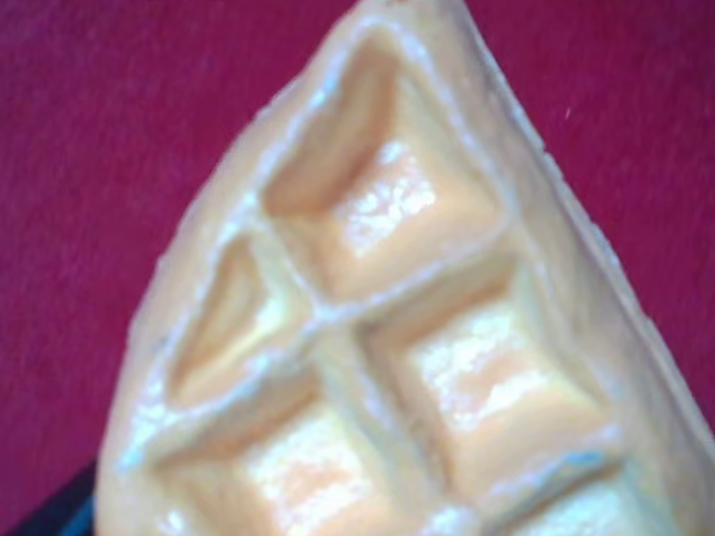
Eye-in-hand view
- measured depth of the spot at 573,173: 27 centimetres
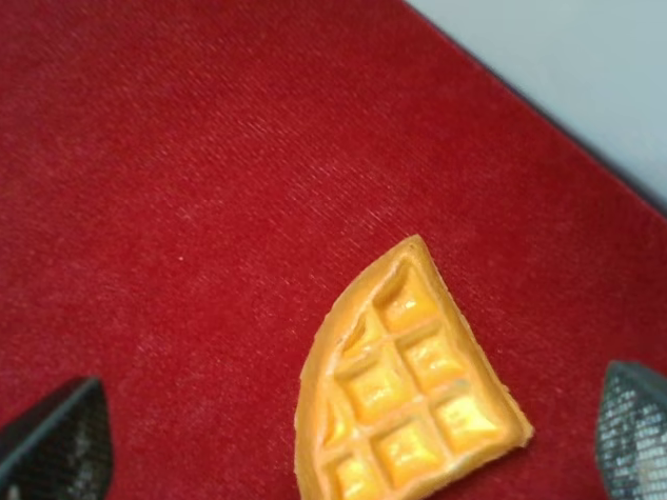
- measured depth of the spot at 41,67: 26 centimetres
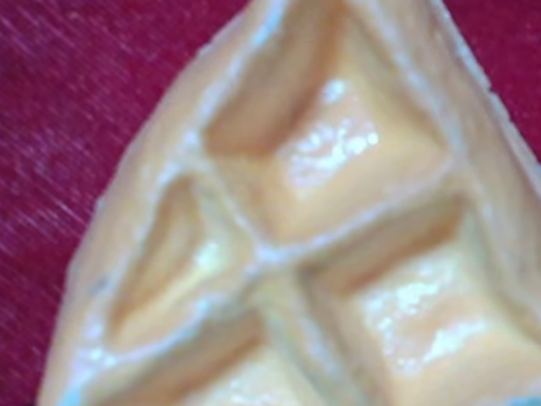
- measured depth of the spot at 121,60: 14 centimetres
